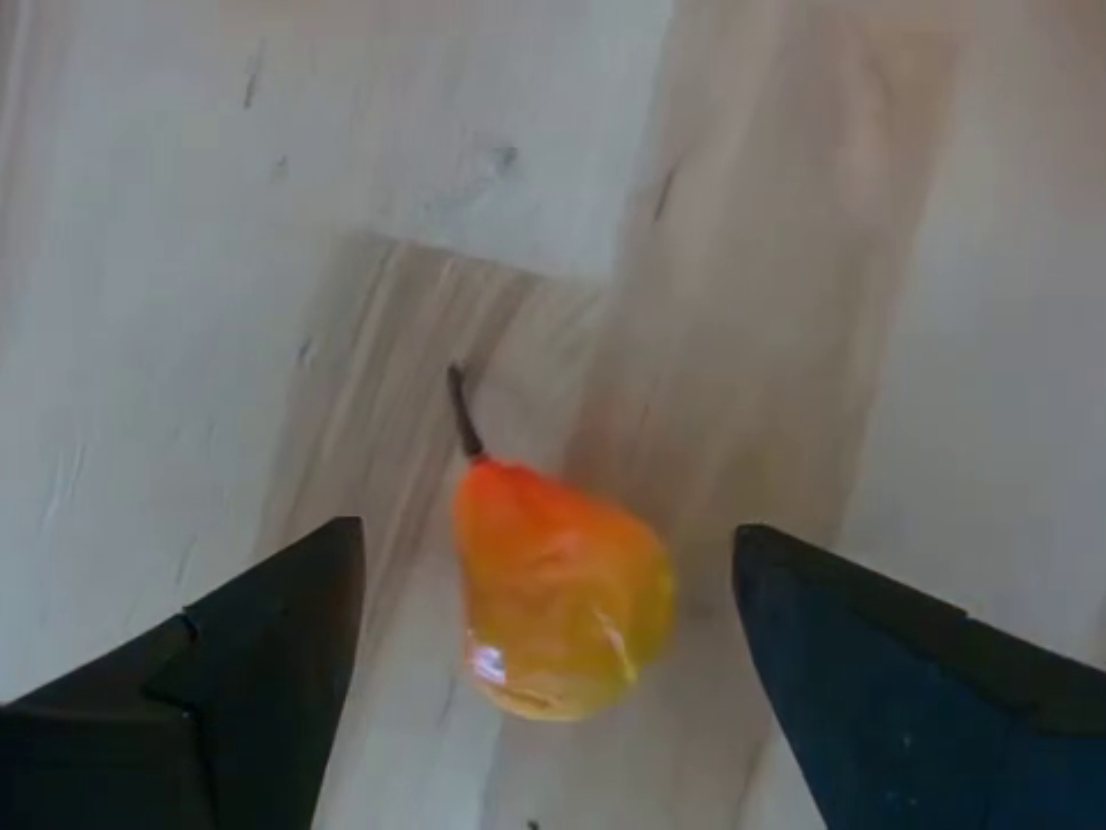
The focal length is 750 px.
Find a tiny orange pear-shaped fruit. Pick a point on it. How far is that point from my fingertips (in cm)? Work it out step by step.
Where the fingertips would meet: pixel (552, 553), depth: about 11.0 cm
Tiny orange pear-shaped fruit: pixel (561, 586), depth: about 9.2 cm
Forward = object depth - fingertip depth = 9.2 - 11.0 = -1.8 cm
Right of the fingertips: about -0.1 cm
Down from the fingertips: about 0.1 cm
Distance = sqrt(forward^2 + right^2 + down^2) = sqrt((-1.8)^2 + (-0.1)^2 + 0.1^2) = 1.8 cm
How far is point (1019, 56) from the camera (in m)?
0.109
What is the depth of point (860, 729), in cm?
7.7
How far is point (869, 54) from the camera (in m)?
0.110
